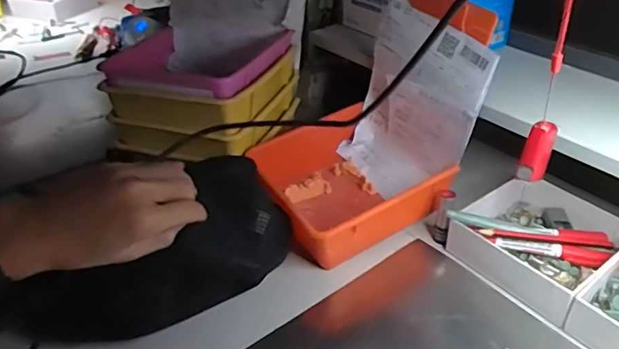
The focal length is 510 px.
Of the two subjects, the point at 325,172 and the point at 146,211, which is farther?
the point at 325,172

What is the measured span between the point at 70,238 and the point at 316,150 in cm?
29.3

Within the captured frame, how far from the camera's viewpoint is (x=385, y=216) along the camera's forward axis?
490 mm

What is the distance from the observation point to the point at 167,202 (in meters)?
0.397

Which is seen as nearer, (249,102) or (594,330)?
(594,330)

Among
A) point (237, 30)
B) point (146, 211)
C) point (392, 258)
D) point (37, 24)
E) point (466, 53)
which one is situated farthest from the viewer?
point (37, 24)

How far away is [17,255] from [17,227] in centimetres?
2.1

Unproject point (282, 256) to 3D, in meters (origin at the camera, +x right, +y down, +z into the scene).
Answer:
(-0.024, 0.079, 0.497)

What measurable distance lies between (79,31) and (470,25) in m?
1.080

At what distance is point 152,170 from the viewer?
0.403m

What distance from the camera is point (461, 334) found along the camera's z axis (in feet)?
1.380

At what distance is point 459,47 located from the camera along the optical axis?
0.463 m

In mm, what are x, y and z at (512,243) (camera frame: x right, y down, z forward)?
(196, 66, 476)

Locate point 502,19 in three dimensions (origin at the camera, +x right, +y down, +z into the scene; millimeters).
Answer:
(224, -179, 575)

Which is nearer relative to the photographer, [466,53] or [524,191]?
[466,53]

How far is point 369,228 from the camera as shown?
0.485 m

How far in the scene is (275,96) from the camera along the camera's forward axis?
60.6 centimetres

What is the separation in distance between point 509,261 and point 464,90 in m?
0.162

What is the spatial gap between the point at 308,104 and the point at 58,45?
2.481 feet

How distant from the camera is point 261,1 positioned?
24.47 inches

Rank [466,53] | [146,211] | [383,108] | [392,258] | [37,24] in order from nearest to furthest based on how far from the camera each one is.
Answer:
[146,211]
[466,53]
[392,258]
[383,108]
[37,24]

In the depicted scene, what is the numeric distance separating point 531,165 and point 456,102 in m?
0.131

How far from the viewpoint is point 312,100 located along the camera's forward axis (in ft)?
2.609
